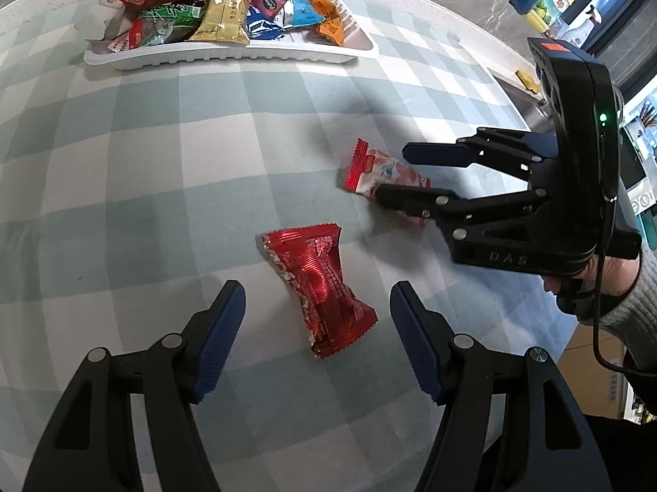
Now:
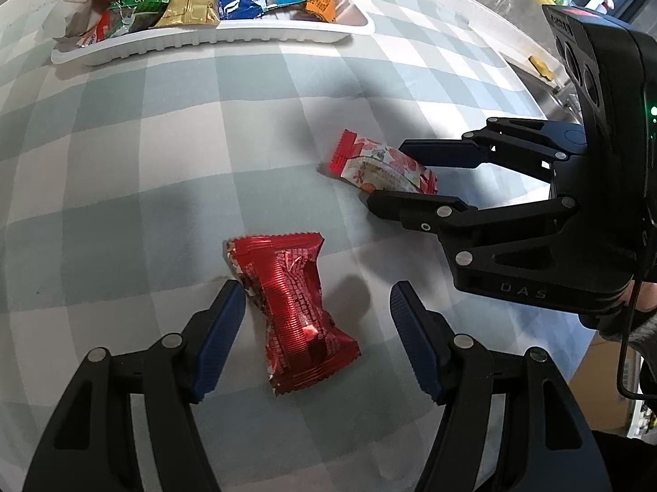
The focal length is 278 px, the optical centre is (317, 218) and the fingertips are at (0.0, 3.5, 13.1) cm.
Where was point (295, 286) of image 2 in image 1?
[325, 267]
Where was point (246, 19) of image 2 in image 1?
[270, 40]
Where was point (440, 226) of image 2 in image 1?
[438, 212]
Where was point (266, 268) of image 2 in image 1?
[300, 255]
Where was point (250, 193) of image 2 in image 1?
[282, 192]
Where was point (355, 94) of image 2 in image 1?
[362, 111]
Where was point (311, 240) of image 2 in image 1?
[330, 230]
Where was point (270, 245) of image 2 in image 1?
[299, 236]
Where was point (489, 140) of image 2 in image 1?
[478, 145]
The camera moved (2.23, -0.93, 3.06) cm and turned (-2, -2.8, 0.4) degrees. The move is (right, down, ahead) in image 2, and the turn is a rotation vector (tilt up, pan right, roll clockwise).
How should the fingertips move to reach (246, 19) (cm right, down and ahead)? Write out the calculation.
In image 1: (270, 40)
Lens distortion: too large to triangulate
Estimated depth ≈ 15.9 cm
Right of the camera ≈ -5.1 cm
Down from the camera ≈ -14.4 cm
Offset = (right, down, depth) − fingertips = (-5.1, -14.4, 15.9) − (0.0, 3.5, 13.1) = (-5.1, -17.9, 2.8) cm
Between the fingers? no
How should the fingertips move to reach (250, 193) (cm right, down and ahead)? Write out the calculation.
In image 1: (282, 192)
Lens distortion: small
Corrected for the turn = (282, 192) rotated by (2, 2.8, -0.4) degrees = (295, 183)
Parallax in x = 295 − 250 = 45 px
Pixels from centre = 295 − 317 = -22 px
Depth = (focal length × move right − pixels from centre × move ahead) ÷ parallax = (278 × 2.23 − (-22) × 3.06) ÷ 45 = (619.94 − (-67.32)) ÷ 45 = 687.26 ÷ 45 = 15.3 cm
Right of the camera = (x − centre x) × depth ÷ focal length = (250 − 317) × 15.3 ÷ 278 = -3.7 cm
Down from the camera = (y − centre y) × depth ÷ focal length = (193 − 218) × 15.3 ÷ 278 = -1.4 cm
Offset = (right, down, depth) − fingertips = (-3.7, -1.4, 15.3) − (0.0, 3.5, 13.1) = (-3.7, -4.9, 2.2) cm
Between the fingers? no
